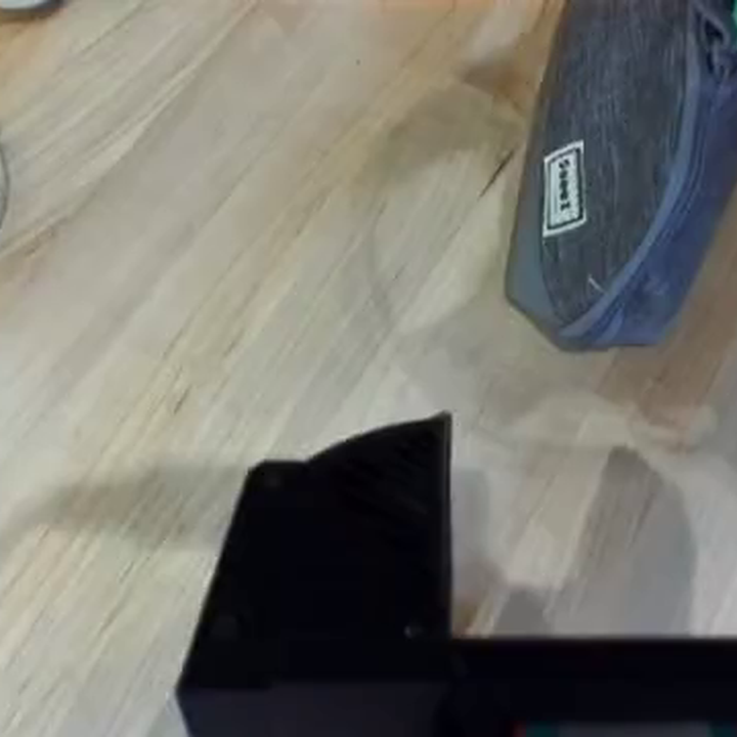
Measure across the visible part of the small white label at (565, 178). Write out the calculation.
Physical size ≈ 3.8 cm
Edges: (565, 146), (565, 232)
Apparent size = 232 - 146 = 86 px
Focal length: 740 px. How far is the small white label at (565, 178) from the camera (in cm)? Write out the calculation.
Distance = focal length · physical size / apparent size = 740 · 3.8 / 86 = 32.7 cm
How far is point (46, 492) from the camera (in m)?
0.282
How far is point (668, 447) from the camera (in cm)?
33.5
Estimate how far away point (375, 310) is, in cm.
32.4
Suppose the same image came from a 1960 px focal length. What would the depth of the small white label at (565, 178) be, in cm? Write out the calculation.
Distance = focal length · physical size / apparent size = 1960 · 3.8 / 86 = 86.6 cm
